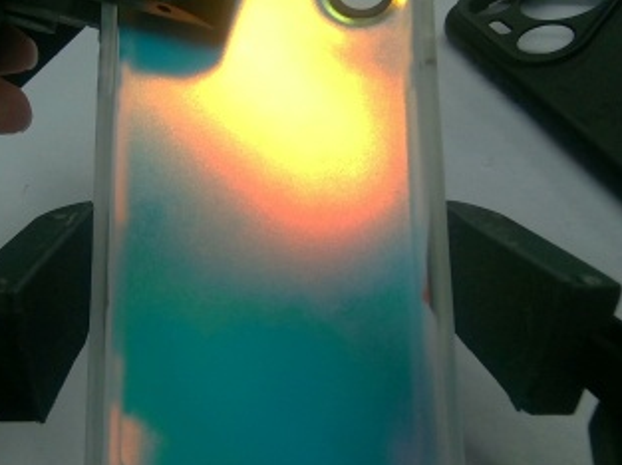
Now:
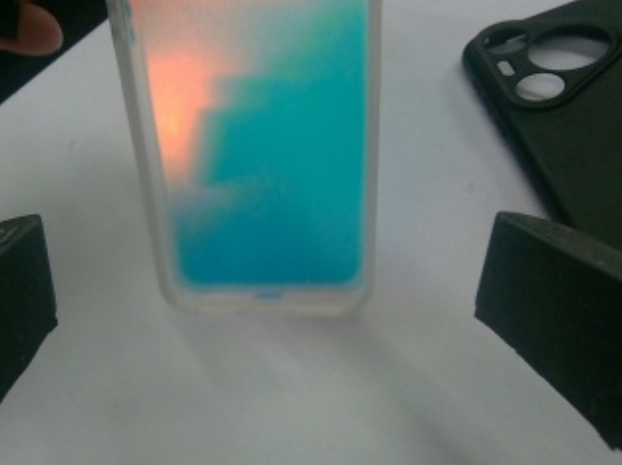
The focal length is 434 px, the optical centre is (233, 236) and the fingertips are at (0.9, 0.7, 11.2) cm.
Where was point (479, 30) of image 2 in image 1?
out of view
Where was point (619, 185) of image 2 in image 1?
out of view
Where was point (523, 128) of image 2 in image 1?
[537, 84]
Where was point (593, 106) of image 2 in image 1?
[613, 49]
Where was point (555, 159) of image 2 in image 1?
[588, 111]
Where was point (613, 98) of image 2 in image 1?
out of view
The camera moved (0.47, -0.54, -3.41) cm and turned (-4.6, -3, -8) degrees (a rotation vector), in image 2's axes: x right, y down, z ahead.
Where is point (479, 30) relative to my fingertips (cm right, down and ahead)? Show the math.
Match in image 1: out of view, so can't triangulate
Depth by eye ≈ 21.4 cm
Right of the camera ≈ 12.3 cm
Down from the camera ≈ -10.3 cm
Offset = (right, down, depth) − fingertips = (12.3, -10.3, 21.4) − (0.9, 0.7, 11.2) = (11.4, -11.0, 10.2) cm
Between the fingers? no
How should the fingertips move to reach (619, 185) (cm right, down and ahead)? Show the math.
Match in image 1: out of view, so can't triangulate
Depth by eye ≈ 15.2 cm
Right of the camera ≈ 13.7 cm
Down from the camera ≈ -1.8 cm
Offset = (right, down, depth) − fingertips = (13.7, -1.8, 15.2) − (0.9, 0.7, 11.2) = (12.8, -2.5, 4.0) cm
Between the fingers? no
